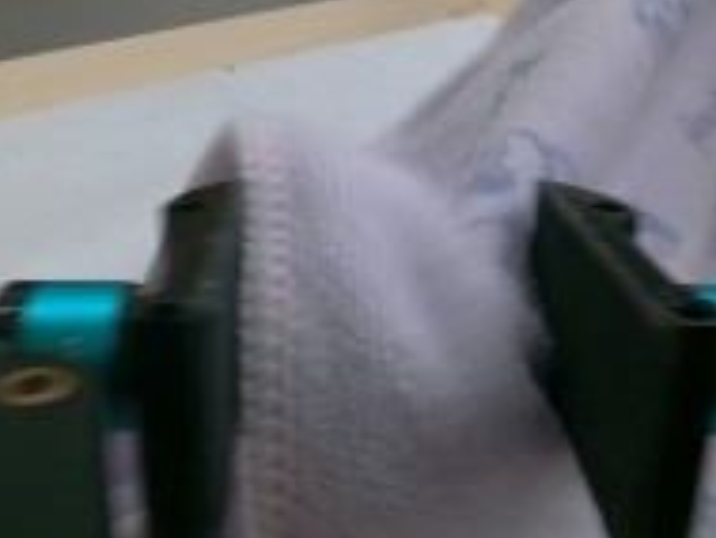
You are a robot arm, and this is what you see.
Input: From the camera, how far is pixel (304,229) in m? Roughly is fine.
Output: 0.10 metres
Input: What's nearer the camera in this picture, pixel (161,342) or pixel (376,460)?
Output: Pixel (161,342)
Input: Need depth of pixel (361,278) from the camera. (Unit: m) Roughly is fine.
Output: 0.10 metres
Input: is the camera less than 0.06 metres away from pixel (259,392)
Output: No
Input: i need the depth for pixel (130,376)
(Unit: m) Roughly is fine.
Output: 0.08 metres
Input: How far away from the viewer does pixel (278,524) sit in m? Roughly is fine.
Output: 0.09 metres
